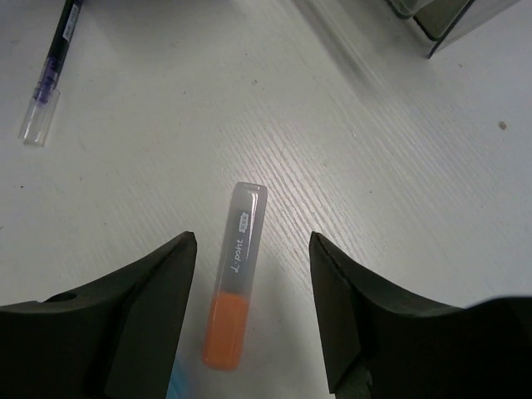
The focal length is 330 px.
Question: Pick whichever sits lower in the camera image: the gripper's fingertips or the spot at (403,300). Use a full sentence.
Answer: In the camera image, the spot at (403,300) appears lower than the gripper's fingertips.

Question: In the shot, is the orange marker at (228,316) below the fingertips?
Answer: Yes.

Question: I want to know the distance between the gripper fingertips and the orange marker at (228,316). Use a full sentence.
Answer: The gap between the jaw tips and the orange marker at (228,316) is about 7.3 centimetres.

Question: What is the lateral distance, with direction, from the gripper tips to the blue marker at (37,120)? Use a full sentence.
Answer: For the fingers to line up with the blue marker at (37,120), the hand should shift 15.8 centimetres left.

